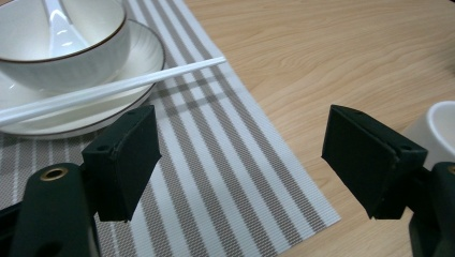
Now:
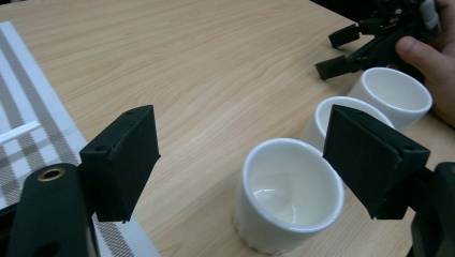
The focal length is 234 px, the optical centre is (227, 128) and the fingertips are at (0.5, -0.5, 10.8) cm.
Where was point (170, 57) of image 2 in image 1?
[305, 31]
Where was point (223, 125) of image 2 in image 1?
[360, 96]
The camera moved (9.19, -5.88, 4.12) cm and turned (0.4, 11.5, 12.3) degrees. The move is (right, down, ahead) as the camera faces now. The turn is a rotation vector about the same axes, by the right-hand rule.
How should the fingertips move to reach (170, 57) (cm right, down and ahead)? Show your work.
Same point in image 1: (305, 31)
Lens distortion: small
With the camera's turn undone = (305, 31) rotated by (-0.4, -11.5, -12.3) degrees = (235, 27)
Parallax in x = 235 − 170 = 65 px
Pixels from centre = 235 − 227 = 8 px
Depth = (focal length × move right − pixels from centre × move ahead) ÷ parallax = (234 × 9.19 − 8 × 4.12) ÷ 65 = (2150.46 − 32.96) ÷ 65 = 2117.5 ÷ 65 = 32.6 cm
Right of the camera ≈ -8.1 cm
Down from the camera ≈ -10.0 cm
Offset = (right, down, depth) − fingertips = (-8.1, -10.0, 32.6) − (0.5, -0.5, 10.8) = (-8.6, -9.5, 21.8) cm
Is that point where the fingertips would close? no
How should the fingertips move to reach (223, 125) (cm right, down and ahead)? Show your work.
Same point in image 1: (360, 96)
Lens distortion: small
With the camera's turn undone = (360, 96) rotated by (-0.4, -11.5, -12.3) degrees = (295, 80)
Parallax in x = 295 − 223 = 72 px
Pixels from centre = 295 − 227 = 68 px
Depth = (focal length × move right − pixels from centre × move ahead) ÷ parallax = (234 × 9.19 − 68 × 4.12) ÷ 72 = (2150.46 − 280.16) ÷ 72 = 1870.3 ÷ 72 = 26.0 cm
Right of the camera = (x − centre x) × depth ÷ focal length = (223 − 227) × 26.0 ÷ 234 = -0.4 cm
Down from the camera = (y − centre y) × depth ÷ focal length = (125 − 128) × 26.0 ÷ 234 = -0.3 cm
Offset = (right, down, depth) − fingertips = (-0.4, -0.3, 26.0) − (0.5, -0.5, 10.8) = (-0.9, 0.2, 15.2) cm
Is that point where the fingertips would close? no
